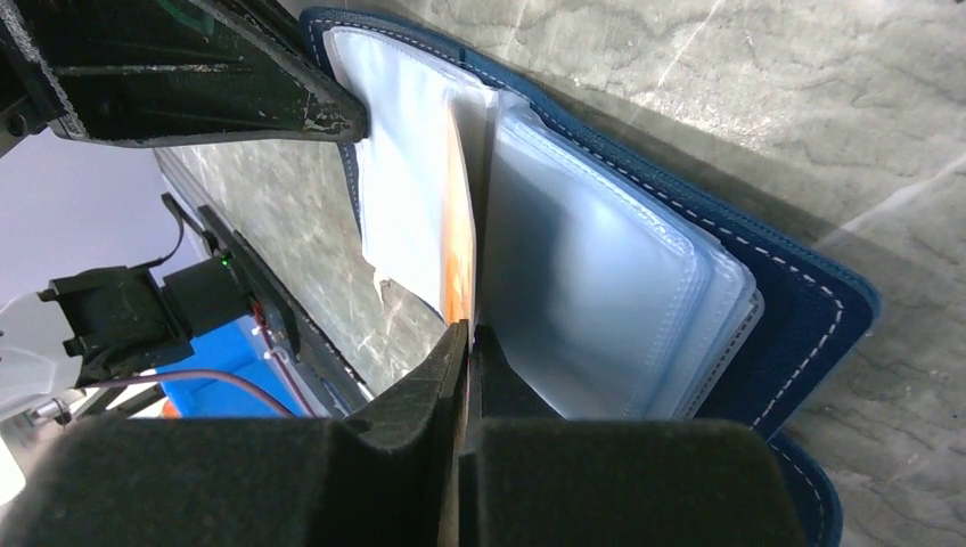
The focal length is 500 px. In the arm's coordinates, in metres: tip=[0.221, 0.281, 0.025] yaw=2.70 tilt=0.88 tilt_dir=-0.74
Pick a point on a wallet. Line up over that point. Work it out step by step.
Wallet: at (665, 313)
Where the gripper would land: (513, 309)
Gap right in the image ≈ 0.052 m
Gap up in the image ≈ 0.037 m
Image right, in the arm's axes = (cos(yaw), sin(yaw)) = (cos(2.70), sin(2.70)) = (-0.904, 0.427)
Image up, in the arm's axes = (-sin(yaw), cos(yaw)) = (-0.427, -0.904)
Move = gap right * image right + gap up * image up = 0.052 * (-0.904, 0.427) + 0.037 * (-0.427, -0.904) = (-0.063, -0.011) m
New position = tip + move = (0.221, 0.281) + (-0.063, -0.011) = (0.158, 0.270) m
Distance to move = sqrt((-0.063)^2 + (-0.011)^2) = 0.064 m
Lined up already (within 0.02 m)? 0.064 >= 0.02, so no
